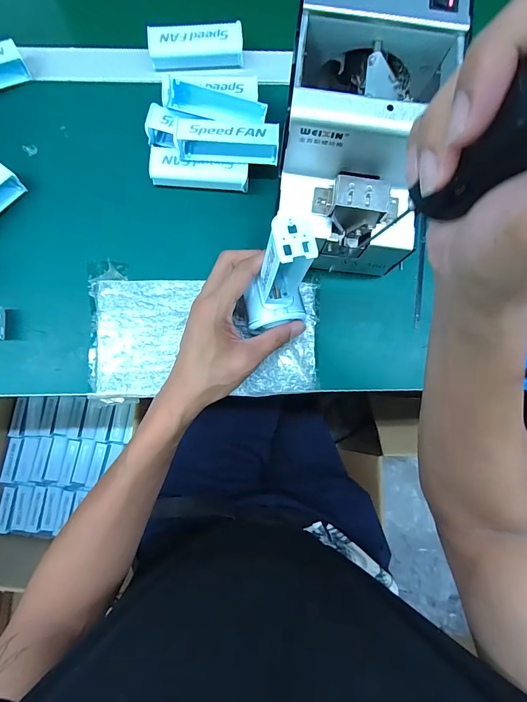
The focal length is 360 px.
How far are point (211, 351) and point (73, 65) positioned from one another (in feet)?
1.220

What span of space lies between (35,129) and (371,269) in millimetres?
395

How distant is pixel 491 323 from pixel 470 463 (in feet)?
0.406

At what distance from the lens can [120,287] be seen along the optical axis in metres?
0.377

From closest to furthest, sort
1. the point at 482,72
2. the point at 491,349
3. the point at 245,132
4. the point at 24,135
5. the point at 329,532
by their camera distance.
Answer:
the point at 482,72 → the point at 491,349 → the point at 245,132 → the point at 24,135 → the point at 329,532

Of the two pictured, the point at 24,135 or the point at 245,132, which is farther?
the point at 24,135

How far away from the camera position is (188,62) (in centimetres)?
40.2

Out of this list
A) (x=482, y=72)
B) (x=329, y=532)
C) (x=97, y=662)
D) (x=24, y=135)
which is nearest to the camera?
(x=482, y=72)

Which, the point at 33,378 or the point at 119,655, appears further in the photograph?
the point at 33,378

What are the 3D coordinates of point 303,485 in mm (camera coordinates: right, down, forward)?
(57, 191, 509)

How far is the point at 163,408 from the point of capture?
322 mm

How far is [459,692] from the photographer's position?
198 mm

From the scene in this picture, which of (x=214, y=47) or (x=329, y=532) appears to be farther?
(x=329, y=532)

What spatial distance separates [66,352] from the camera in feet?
1.222

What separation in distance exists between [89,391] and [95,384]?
0.010m

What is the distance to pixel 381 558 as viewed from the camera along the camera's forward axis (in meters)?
0.465

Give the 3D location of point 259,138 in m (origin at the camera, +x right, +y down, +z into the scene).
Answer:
(-0.004, -0.207, 0.350)

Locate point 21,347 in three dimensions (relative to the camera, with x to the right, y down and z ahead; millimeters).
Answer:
(-252, -3, 373)

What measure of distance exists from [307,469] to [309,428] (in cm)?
6.4

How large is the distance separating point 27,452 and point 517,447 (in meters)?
0.982

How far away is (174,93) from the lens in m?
0.370

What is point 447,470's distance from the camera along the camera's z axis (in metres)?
0.265

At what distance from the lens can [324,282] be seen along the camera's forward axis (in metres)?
0.385
